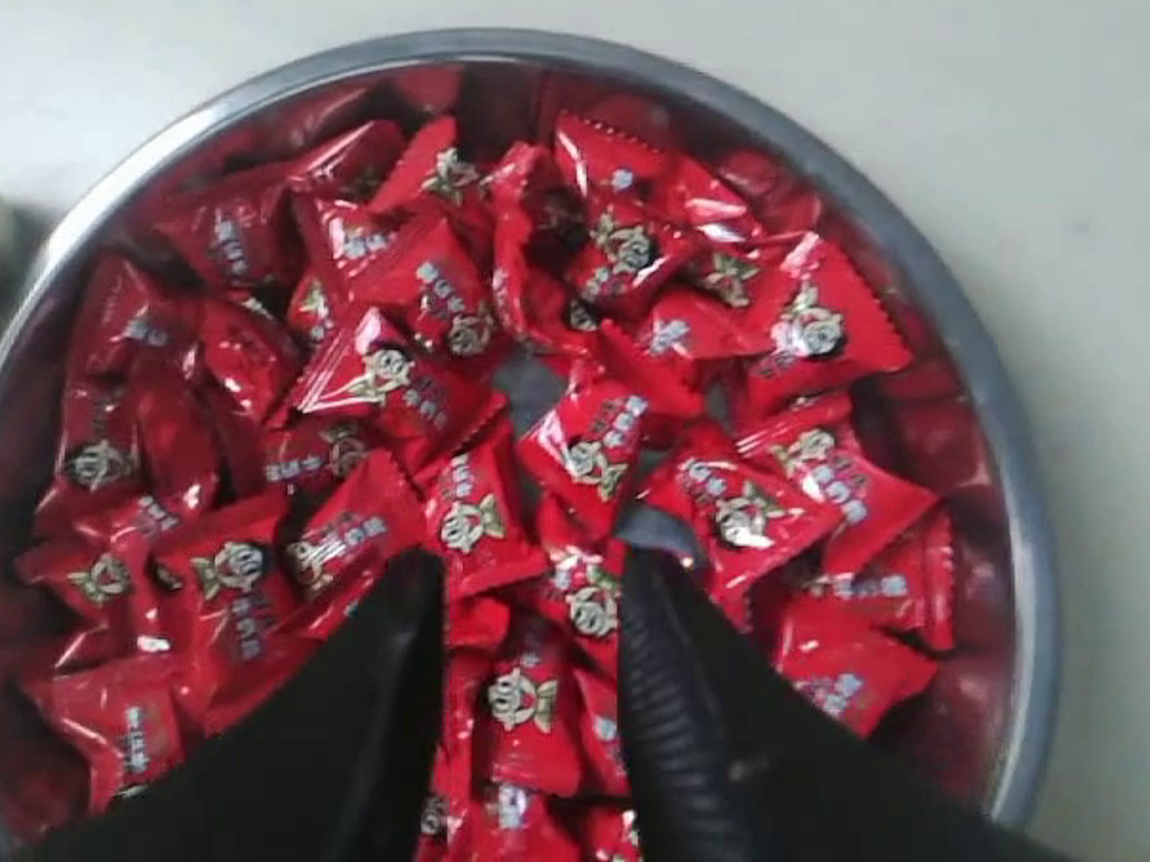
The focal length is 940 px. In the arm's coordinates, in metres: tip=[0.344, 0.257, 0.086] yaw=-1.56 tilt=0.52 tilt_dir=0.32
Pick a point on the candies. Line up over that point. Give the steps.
Candies: pixel (532, 693)
Spot straight below the gripper: (594, 566)
Gap right in the image ≈ -0.012 m
Gap up in the image ≈ -0.027 m
Image right, in the arm's axes = (cos(yaw), sin(yaw)) = (cos(-1.56), sin(-1.56)) = (0.011, -1.000)
Image up, in the arm's axes = (-sin(yaw), cos(yaw)) = (1.000, 0.011)
Move = gap right * image right + gap up * image up = -0.012 * (0.011, -1.000) + (-0.027) * (1.000, 0.011) = (-0.027, 0.012) m
New position = tip + move = (0.344, 0.257) + (-0.027, 0.012) = (0.317, 0.269) m
Length of the move = sqrt((-0.027)^2 + 0.012^2) = 0.030 m
Lined up to begin with (within 0.02 m)? 0.030 >= 0.02, so no
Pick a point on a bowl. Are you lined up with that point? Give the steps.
Bowl: pixel (1021, 522)
Spot straight below the gripper: (594, 566)
Gap right in the image ≈ 0.083 m
Gap up in the image ≈ 0.012 m
Image right, in the arm's axes = (cos(yaw), sin(yaw)) = (cos(-1.56), sin(-1.56)) = (0.011, -1.000)
Image up, in the arm's axes = (-sin(yaw), cos(yaw)) = (1.000, 0.011)
Move = gap right * image right + gap up * image up = 0.083 * (0.011, -1.000) + 0.012 * (1.000, 0.011) = (0.013, -0.083) m
New position = tip + move = (0.344, 0.257) + (0.013, -0.083) = (0.357, 0.174) m
Length of the move = sqrt(0.013^2 + (-0.083)^2) = 0.084 m
Lined up (within 0.02 m)? 0.084 >= 0.02, so no
